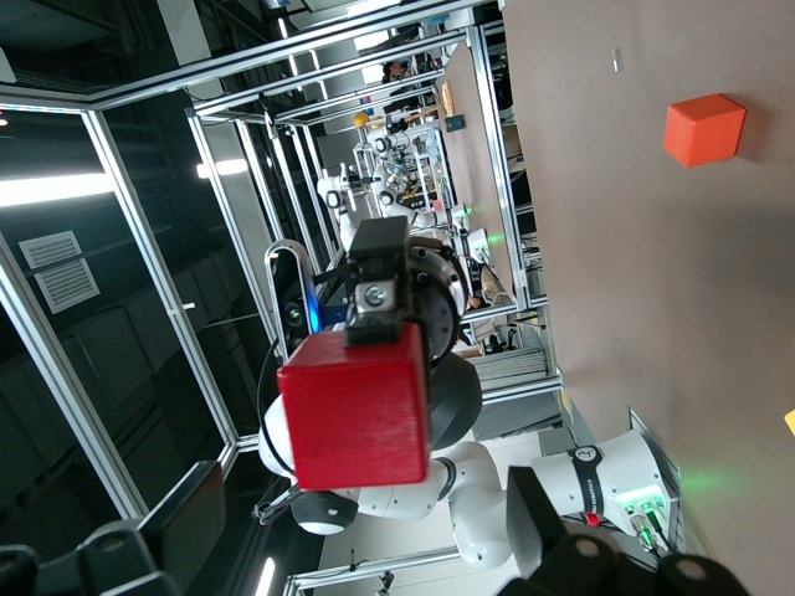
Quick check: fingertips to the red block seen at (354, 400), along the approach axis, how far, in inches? 1.9 in
